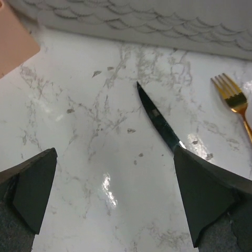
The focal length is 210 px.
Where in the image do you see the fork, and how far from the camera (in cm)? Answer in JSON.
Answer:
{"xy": [241, 113], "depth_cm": 26.0}

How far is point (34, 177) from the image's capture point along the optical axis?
0.107 meters

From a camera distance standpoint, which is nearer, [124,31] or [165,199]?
[165,199]

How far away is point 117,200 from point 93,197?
3.1 cm

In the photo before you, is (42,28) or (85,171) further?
(42,28)

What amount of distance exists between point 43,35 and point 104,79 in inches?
4.44

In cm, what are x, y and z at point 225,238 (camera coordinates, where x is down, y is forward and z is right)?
(4.4, 8.1, 3.9)

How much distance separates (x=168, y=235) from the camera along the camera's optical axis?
0.826 ft

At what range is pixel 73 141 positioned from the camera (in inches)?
10.57

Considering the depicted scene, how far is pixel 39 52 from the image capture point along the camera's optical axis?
0.286 metres

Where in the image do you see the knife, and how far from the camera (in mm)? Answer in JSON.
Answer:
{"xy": [157, 118], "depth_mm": 267}

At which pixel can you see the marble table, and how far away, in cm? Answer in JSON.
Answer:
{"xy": [77, 136], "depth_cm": 26.9}

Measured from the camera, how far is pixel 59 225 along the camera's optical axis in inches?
10.02

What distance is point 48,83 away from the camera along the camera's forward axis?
0.280 metres

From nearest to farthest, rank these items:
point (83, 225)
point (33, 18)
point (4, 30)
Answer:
point (4, 30) → point (83, 225) → point (33, 18)

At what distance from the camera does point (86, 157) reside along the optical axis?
265mm

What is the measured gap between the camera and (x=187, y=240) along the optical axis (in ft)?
0.823

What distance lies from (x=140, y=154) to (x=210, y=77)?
0.139m

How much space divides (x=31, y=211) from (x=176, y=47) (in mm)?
256

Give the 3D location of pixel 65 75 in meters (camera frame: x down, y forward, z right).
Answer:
(-0.069, 0.281, -0.083)
